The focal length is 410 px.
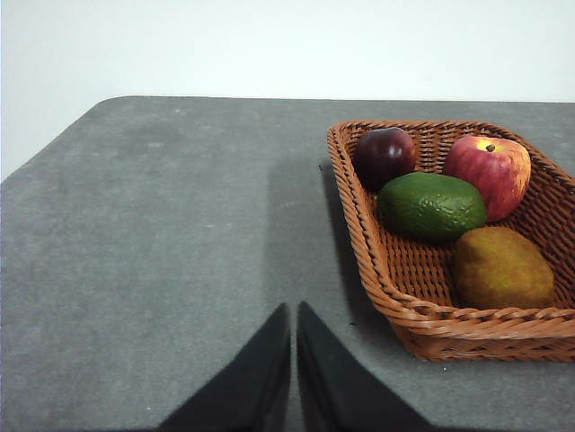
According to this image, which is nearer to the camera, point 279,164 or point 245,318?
point 245,318

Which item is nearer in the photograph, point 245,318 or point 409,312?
point 409,312

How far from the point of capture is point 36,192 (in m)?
0.410

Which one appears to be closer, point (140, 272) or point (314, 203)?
point (140, 272)

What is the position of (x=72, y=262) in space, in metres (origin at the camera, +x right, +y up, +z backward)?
(-0.174, -0.036, -0.321)

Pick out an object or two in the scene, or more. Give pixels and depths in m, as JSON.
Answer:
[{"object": "green fruit", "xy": [431, 205], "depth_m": 0.316}, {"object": "yellow-brown fruit", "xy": [501, 267], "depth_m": 0.261}, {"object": "dark red fruit", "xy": [384, 155], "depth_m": 0.385}, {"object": "brown wicker basket", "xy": [422, 315], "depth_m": 0.216}, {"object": "red-yellow apple", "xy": [490, 173], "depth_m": 0.337}, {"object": "bare desk", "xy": [162, 252], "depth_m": 0.335}]

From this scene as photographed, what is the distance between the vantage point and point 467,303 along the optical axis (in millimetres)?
277

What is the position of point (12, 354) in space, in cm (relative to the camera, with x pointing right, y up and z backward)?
(-17.1, -8.3, -24.7)

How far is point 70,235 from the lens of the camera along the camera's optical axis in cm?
35.1

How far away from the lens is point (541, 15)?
0.644 meters

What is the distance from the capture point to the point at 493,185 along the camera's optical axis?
0.339m

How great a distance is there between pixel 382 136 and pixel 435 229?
0.115 m

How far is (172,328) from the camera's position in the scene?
0.879 feet

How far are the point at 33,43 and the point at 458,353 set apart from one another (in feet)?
2.375

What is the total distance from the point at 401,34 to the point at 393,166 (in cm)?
36.4

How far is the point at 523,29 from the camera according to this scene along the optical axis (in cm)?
65.4

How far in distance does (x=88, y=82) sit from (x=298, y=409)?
0.645m

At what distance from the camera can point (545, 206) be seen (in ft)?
1.111
